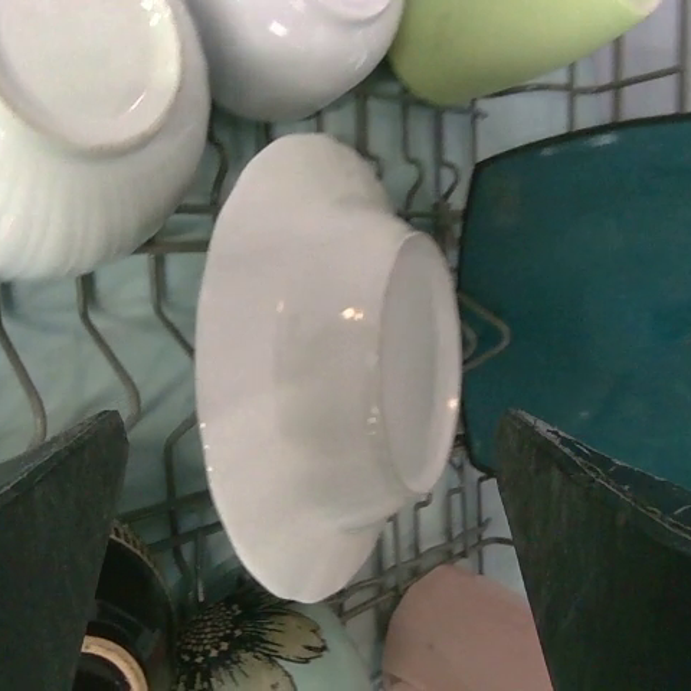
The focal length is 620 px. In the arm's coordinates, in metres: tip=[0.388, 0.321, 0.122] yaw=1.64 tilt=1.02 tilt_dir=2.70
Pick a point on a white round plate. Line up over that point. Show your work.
White round plate: at (313, 360)
Spot straight below the gripper: (225, 404)
Gap right in the image ≈ 0.029 m
Gap up in the image ≈ 0.012 m
Image right, in the arm's axes = (cos(yaw), sin(yaw)) = (cos(1.64), sin(1.64)) = (-0.069, 0.998)
Image up, in the arm's axes = (-sin(yaw), cos(yaw)) = (-0.998, -0.069)
Move = gap right · image right + gap up · image up = 0.029 · (-0.069, 0.998) + 0.012 · (-0.998, -0.069) = (-0.014, 0.028) m
Goal = tip + move = (0.388, 0.321) + (-0.014, 0.028) = (0.374, 0.349) m
Distance to move = √((-0.014)² + 0.028²) = 0.031 m
Lined up before moving (within 0.02 m)? 0.031 ≥ 0.02, so no
